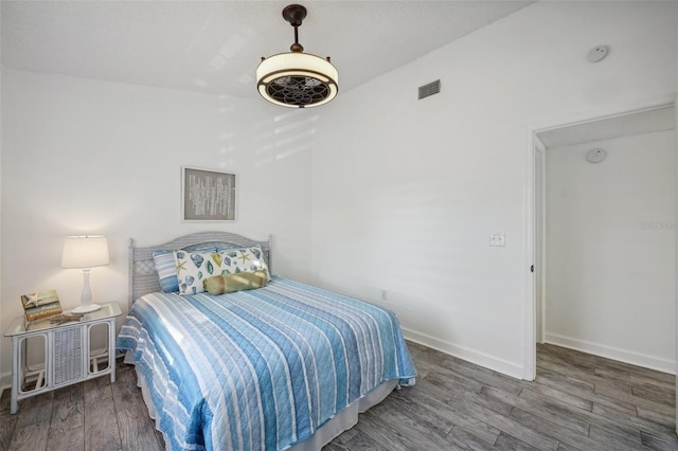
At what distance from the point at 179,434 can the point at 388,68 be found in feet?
11.5

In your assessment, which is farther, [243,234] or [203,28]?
[243,234]

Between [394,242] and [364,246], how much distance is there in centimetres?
44

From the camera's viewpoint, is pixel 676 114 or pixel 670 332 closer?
pixel 676 114

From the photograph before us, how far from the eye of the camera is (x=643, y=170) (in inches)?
103

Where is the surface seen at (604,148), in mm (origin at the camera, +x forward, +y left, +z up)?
(2797, -2526, 731)

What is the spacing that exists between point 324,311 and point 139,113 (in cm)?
266

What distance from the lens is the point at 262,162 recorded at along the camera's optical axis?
12.4 feet

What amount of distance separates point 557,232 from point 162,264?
4.03 m

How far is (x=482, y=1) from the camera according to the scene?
225 cm

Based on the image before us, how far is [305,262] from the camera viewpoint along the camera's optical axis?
4.23 m

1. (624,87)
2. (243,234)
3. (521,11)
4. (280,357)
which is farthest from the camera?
(243,234)

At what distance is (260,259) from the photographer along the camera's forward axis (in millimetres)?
3250

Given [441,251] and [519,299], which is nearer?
[519,299]

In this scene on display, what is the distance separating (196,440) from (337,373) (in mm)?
757

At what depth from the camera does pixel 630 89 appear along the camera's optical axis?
1.94 metres

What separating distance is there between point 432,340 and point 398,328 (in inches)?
39.8

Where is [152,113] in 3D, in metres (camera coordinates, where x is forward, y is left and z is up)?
(2.97, 1.89, 1.13)

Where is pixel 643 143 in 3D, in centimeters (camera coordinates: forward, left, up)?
(260, -269, 73)

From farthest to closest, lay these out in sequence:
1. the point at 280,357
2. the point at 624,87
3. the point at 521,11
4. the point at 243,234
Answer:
the point at 243,234
the point at 521,11
the point at 624,87
the point at 280,357

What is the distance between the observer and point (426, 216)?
3002 mm

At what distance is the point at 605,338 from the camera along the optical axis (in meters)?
2.80

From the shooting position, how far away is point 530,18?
2.33m
